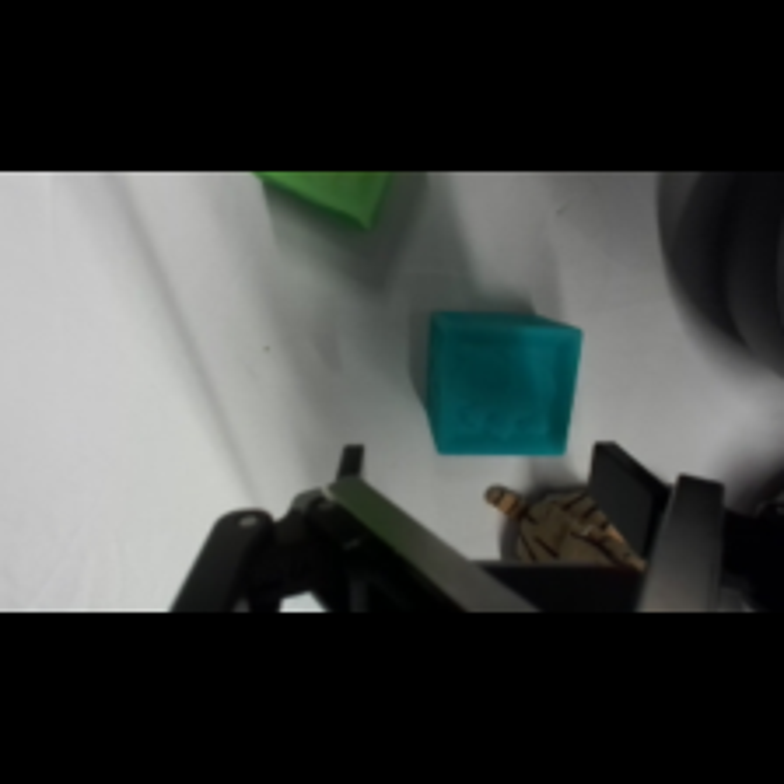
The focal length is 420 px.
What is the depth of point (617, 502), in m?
0.130
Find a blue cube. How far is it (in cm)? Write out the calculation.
Position in the image: (498, 383)
Endpoints: (432, 382), (572, 388)
Size in the image = √((572 − 432)² + (388 − 382)²) = 140 px
Actual size ≈ 5.7 cm
Depth = focal length × actual size ÷ size in the image = 420 × 5.7 ÷ 140 = 17.1 cm
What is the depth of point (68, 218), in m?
0.201
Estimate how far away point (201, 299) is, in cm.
21.1
